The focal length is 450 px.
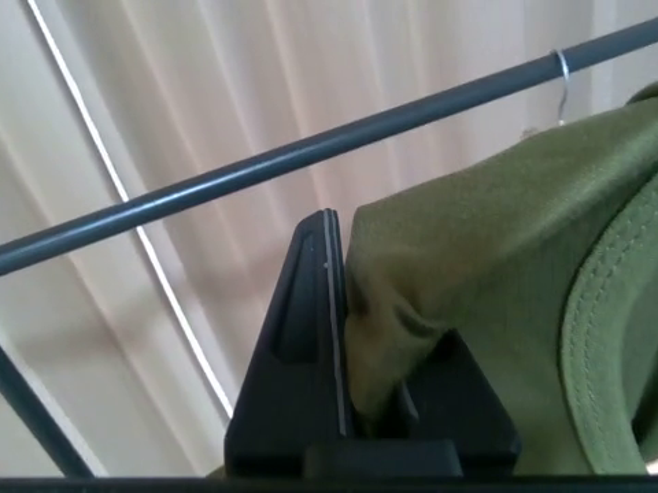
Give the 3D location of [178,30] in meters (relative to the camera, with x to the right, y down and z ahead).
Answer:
(-0.158, -0.228, 0.463)

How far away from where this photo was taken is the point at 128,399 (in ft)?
2.106

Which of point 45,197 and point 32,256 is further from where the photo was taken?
point 45,197

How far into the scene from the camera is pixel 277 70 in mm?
516

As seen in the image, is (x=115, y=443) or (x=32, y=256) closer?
(x=32, y=256)

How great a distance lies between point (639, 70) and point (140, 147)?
0.701 metres

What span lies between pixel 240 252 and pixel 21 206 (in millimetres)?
257

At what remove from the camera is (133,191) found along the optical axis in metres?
0.528

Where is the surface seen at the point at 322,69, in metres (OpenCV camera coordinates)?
(-0.007, -0.210, 0.527)

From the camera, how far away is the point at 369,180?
2.011 ft

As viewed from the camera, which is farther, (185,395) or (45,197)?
(185,395)

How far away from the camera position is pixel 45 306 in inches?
21.67

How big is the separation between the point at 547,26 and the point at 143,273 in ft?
2.027

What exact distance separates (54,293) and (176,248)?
6.32 inches

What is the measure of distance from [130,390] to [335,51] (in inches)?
21.29

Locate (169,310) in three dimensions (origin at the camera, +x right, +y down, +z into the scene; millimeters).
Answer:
(-215, 86, 596)

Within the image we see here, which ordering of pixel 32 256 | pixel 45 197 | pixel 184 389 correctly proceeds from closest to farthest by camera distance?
pixel 32 256 < pixel 45 197 < pixel 184 389

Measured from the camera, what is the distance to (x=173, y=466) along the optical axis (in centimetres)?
73.7

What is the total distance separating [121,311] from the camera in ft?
1.886

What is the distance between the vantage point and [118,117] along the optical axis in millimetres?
487

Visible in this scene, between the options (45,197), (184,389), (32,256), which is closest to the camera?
(32,256)

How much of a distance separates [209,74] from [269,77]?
2.71 inches

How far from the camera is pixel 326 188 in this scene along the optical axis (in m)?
0.597
